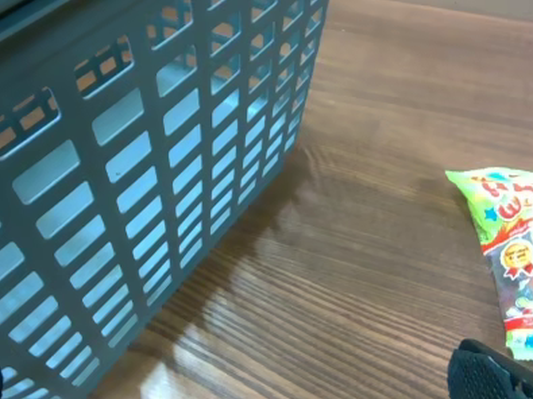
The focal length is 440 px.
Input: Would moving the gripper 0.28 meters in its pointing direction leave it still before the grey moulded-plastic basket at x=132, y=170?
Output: No.
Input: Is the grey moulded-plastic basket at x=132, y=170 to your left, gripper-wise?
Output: Yes.
